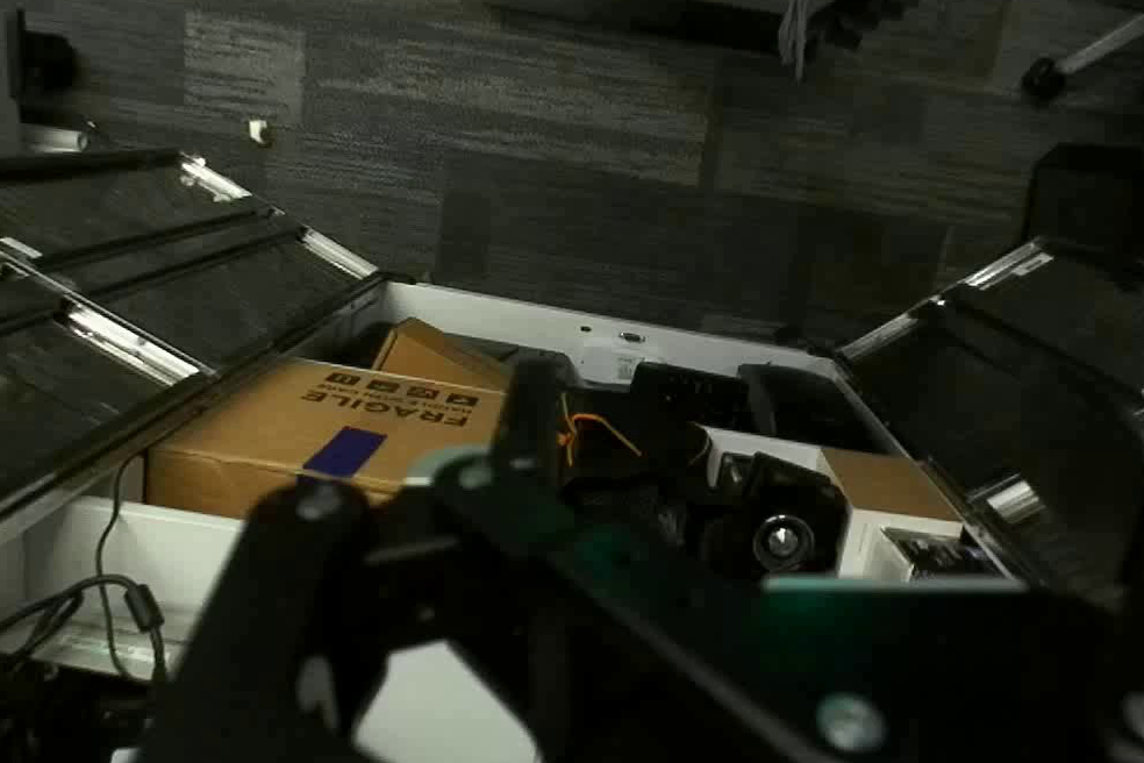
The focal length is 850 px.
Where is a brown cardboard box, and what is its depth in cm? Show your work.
Position in the image: (421, 354)
Edges: (383, 342), (502, 364)
Apparent span = √((502 − 383)² + (364 − 342)²) = 121 px
True span ≈ 13.5 cm
Depth = focal length × true span ÷ apparent span = 850 × 13.5 ÷ 121 = 94.8 cm
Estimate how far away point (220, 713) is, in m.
0.075
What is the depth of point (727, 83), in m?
1.167
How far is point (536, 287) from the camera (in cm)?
122.2
